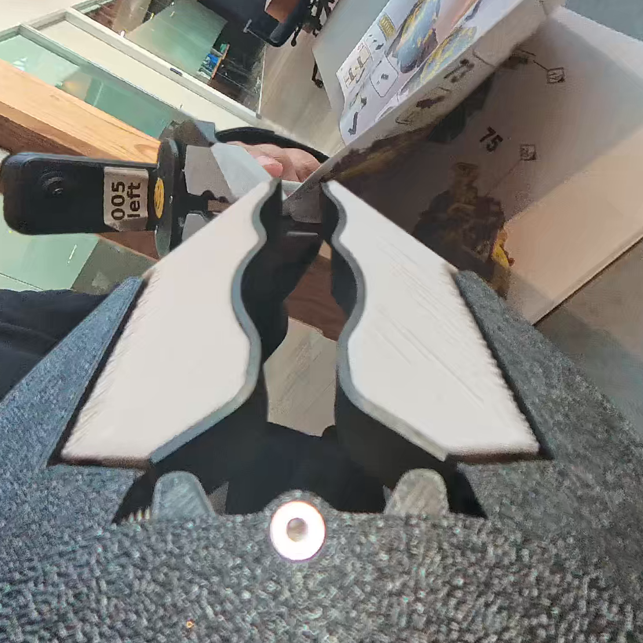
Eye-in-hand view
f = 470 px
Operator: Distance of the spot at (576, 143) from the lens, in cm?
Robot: approx. 15.7 cm
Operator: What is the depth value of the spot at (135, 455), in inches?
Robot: approx. 2.6 in
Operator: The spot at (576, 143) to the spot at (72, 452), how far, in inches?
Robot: approx. 6.8 in
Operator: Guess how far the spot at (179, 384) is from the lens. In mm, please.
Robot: approx. 75 mm
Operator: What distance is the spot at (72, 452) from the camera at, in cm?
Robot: approx. 6.7 cm
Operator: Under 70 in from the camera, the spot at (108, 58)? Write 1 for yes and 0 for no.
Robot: 0
